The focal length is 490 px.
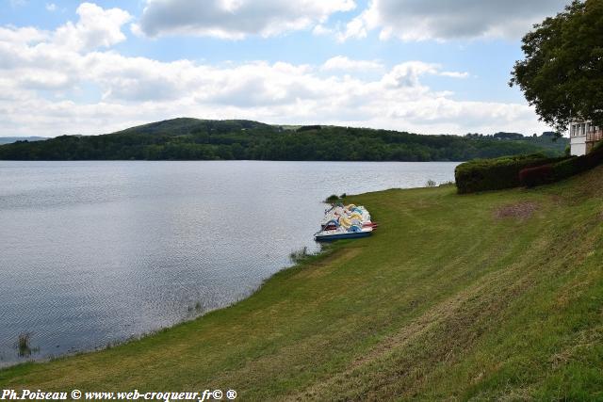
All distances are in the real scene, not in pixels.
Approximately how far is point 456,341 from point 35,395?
13.6m

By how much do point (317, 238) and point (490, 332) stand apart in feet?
106

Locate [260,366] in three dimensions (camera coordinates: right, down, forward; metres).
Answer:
(-1.39, 5.60, 16.44)

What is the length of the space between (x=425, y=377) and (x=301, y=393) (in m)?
3.67

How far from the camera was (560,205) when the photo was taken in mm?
34094

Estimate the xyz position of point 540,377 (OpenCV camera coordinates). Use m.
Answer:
(4.43, 3.29, 9.02)

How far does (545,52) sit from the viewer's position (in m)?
45.2

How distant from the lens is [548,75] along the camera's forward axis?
42.1m

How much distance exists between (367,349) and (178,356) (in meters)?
8.01

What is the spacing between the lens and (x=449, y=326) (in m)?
15.0

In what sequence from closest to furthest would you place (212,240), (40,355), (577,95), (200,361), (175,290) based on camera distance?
(200,361) < (40,355) < (175,290) < (577,95) < (212,240)

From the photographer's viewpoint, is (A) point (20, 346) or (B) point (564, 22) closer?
(A) point (20, 346)

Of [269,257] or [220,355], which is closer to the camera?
[220,355]

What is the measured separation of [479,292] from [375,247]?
1774cm

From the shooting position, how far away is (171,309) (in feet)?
90.4

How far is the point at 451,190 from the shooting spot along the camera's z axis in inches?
2211

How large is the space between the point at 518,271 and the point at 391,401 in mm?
10831

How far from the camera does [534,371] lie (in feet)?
30.7

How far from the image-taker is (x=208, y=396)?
1448cm

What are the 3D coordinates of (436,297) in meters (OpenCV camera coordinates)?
(5.68, 4.04, 20.44)

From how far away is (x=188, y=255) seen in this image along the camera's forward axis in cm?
4056

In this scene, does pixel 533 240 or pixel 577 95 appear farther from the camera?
pixel 577 95

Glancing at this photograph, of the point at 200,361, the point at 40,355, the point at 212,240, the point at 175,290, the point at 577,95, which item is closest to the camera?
the point at 200,361
